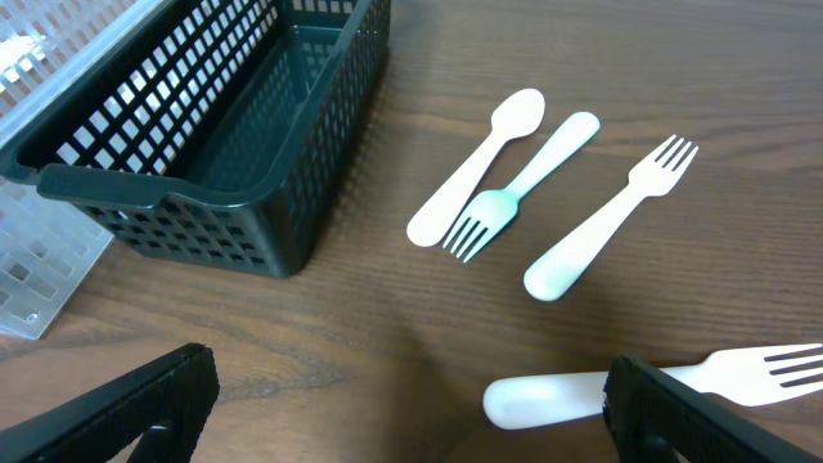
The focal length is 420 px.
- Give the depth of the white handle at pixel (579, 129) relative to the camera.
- The depth is 302 millimeters.
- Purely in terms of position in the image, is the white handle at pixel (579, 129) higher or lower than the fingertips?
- The white handle at pixel (579, 129) is higher in the image.
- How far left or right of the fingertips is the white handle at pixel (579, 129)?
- 123 millimeters right, roughly.
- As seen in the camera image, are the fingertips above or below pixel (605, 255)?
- In the camera image, the fingertips are below pixel (605, 255).
